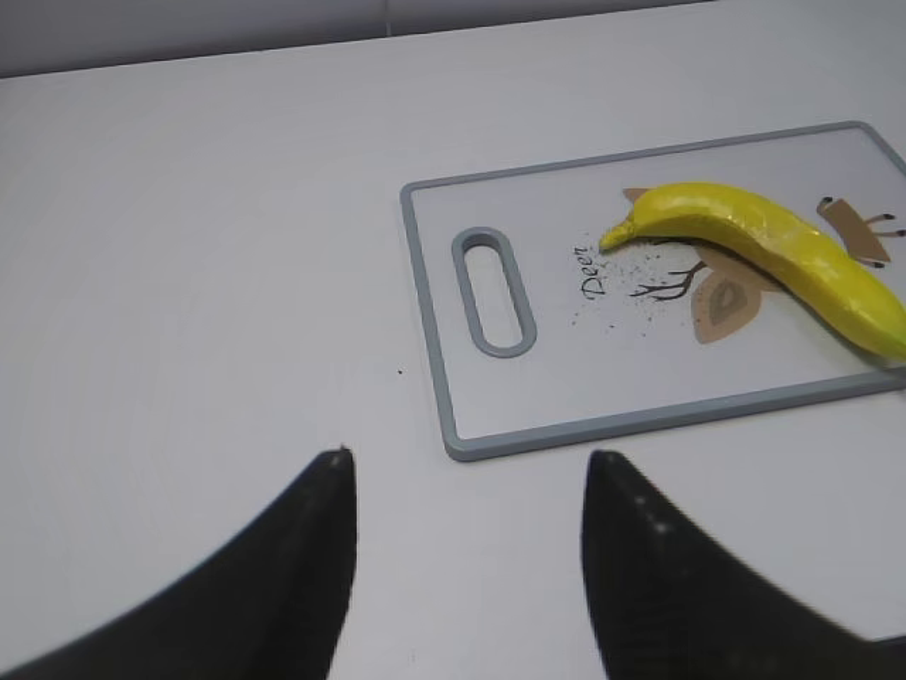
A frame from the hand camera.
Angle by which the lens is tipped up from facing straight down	36°
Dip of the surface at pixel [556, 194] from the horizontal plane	1°
